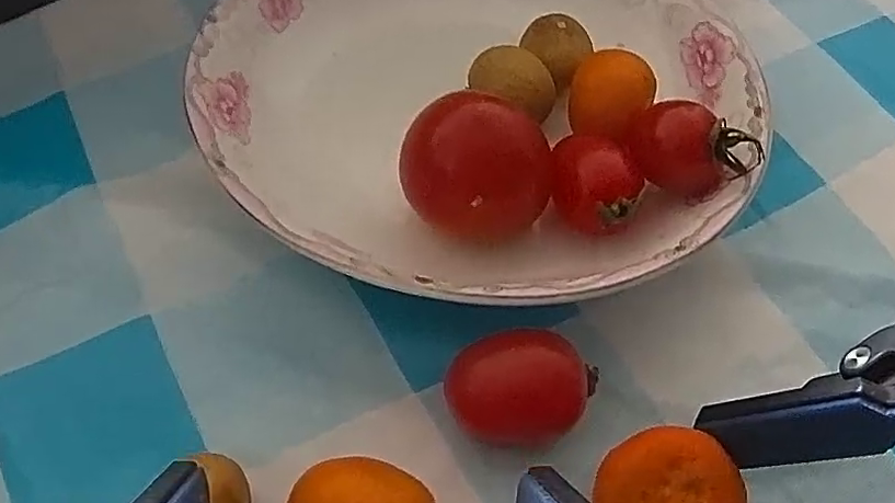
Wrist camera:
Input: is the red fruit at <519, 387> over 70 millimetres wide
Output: no
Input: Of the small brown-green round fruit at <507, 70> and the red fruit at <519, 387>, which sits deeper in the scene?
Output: the small brown-green round fruit
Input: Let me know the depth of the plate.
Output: 282 millimetres
